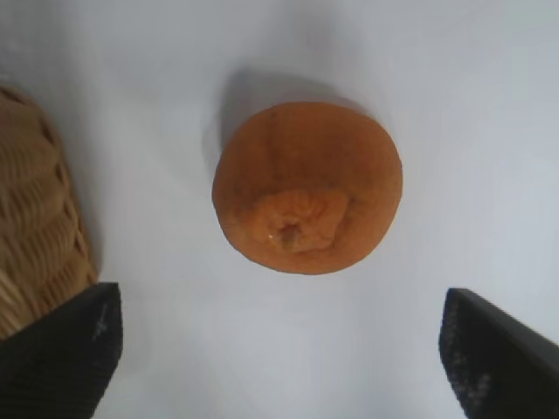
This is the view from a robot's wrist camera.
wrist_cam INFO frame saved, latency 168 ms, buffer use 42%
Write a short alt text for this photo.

Round orange-brown object beside a woven basket

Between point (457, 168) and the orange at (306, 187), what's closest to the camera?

the orange at (306, 187)

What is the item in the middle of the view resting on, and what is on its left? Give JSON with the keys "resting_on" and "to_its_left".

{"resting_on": "a pale, plain surface", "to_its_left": "a woven basket"}

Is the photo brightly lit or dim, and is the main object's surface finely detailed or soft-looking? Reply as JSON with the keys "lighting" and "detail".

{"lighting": "dim", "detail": "soft-looking"}

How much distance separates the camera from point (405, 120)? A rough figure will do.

9in

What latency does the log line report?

The log line reports a latency of 168 ms.

